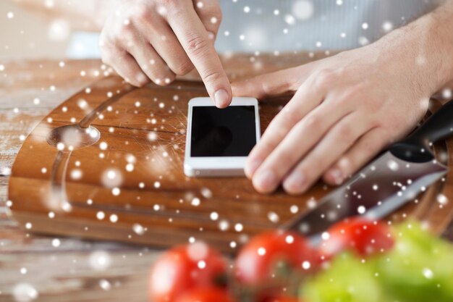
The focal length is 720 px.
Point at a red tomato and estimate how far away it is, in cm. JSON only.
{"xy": [273, 257], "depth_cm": 47.3}
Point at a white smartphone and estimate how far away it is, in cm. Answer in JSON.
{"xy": [220, 137], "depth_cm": 60.0}
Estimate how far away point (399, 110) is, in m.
0.605
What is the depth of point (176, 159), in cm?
59.8
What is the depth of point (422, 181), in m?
0.553
